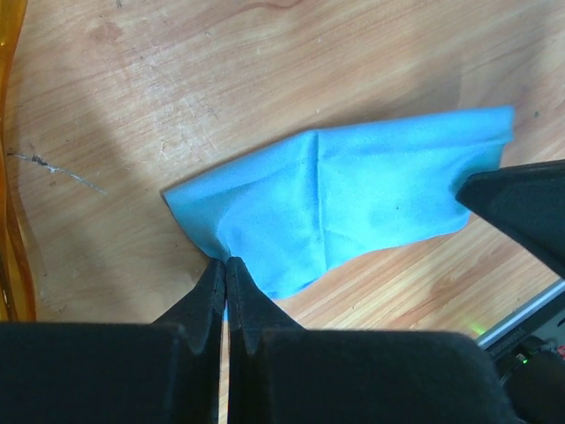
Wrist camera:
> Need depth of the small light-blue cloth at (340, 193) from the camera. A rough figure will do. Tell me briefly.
From the viewpoint of this photo, the small light-blue cloth at (340, 193) is 16cm away.
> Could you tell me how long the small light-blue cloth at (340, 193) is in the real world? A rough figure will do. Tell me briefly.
Lengthwise, the small light-blue cloth at (340, 193) comes in at around 14cm.
